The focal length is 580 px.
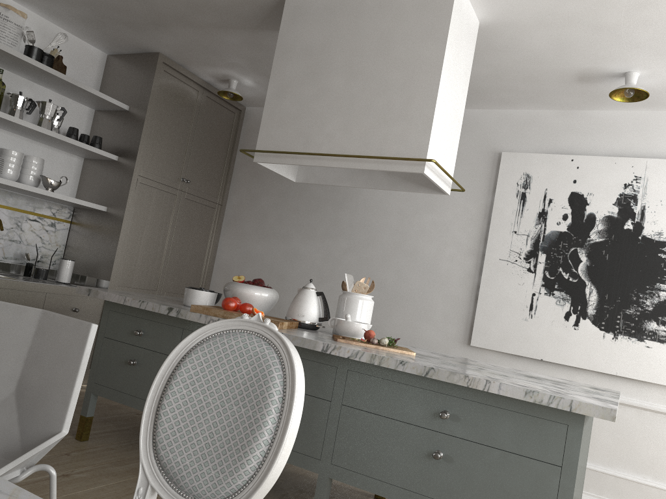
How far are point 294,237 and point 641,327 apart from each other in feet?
8.16

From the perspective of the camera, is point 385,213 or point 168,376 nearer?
point 168,376

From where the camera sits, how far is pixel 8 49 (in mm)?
3334

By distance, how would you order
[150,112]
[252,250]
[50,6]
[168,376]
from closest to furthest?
[168,376], [50,6], [150,112], [252,250]

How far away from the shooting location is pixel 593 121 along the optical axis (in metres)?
3.70

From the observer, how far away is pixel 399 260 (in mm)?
4144

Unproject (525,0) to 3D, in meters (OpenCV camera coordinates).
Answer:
(0.87, -1.13, 2.62)

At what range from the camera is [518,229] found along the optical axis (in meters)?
3.76

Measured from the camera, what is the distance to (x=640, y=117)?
3.57m

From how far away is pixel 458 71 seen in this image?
8.85 feet

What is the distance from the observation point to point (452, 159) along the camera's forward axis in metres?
2.78

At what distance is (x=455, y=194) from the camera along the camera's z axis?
4.03 m

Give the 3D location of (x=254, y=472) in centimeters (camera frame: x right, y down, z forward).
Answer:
(-14, 41, 106)

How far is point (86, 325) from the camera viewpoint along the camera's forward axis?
50.5 inches

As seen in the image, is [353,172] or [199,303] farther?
[353,172]

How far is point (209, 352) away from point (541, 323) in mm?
2875

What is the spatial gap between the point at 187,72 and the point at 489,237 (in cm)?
253

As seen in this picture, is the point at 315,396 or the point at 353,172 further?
the point at 353,172

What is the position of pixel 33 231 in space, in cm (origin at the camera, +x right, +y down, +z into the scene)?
(-207, -12, 398)

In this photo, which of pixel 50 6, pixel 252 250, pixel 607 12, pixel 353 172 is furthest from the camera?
pixel 252 250

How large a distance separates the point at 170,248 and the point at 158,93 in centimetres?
116

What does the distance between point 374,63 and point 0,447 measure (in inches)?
82.9

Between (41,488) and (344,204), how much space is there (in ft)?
9.34
